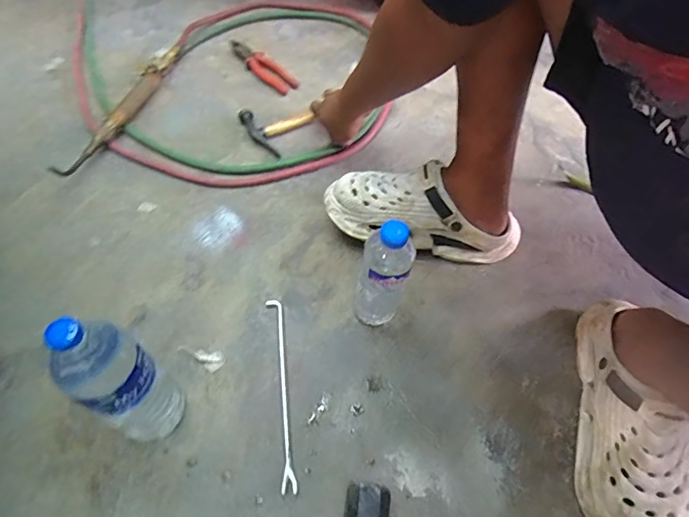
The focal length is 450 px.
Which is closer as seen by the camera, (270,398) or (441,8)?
(441,8)

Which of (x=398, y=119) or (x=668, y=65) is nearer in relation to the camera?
(x=668, y=65)

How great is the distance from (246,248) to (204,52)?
1.761 feet

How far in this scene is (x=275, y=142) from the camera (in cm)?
84.3

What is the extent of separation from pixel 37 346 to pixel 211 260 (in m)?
0.260

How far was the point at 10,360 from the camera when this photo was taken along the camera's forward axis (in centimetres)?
61.4

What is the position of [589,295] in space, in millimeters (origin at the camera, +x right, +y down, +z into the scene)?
(375, 56, 693)

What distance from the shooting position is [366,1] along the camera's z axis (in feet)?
3.460

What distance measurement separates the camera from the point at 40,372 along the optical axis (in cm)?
61.3

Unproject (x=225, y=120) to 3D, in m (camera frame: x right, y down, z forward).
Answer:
(-0.227, -0.263, 0.866)

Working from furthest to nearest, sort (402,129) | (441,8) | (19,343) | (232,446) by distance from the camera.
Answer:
(402,129) > (19,343) > (232,446) > (441,8)

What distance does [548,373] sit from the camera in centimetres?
63.1

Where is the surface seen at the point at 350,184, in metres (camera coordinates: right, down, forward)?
(0.009, -0.112, 0.682)

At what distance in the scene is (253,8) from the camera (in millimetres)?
1082

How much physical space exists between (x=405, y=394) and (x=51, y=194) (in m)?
0.653

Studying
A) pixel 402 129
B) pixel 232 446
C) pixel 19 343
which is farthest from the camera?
pixel 402 129

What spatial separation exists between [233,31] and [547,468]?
104.1 centimetres

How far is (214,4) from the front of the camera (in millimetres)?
1087

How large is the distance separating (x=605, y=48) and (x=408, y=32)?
0.840 feet

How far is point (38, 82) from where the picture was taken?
3.029 feet

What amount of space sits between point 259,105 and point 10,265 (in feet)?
1.636

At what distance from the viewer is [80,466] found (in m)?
0.546

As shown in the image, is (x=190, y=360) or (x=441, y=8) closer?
(x=441, y=8)
